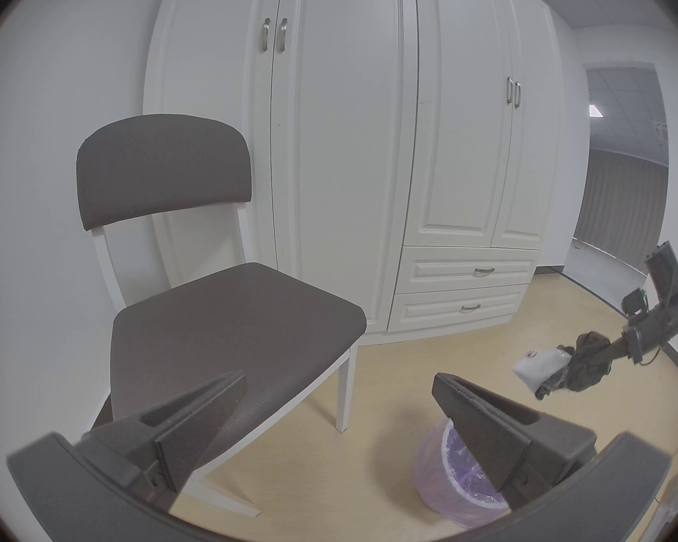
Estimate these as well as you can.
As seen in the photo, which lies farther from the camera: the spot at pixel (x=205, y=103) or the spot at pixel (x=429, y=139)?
the spot at pixel (x=429, y=139)
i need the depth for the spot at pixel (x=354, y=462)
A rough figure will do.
432 mm
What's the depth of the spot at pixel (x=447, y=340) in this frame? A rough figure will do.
876 mm
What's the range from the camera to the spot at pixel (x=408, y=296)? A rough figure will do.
756 mm
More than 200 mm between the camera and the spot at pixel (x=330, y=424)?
yes
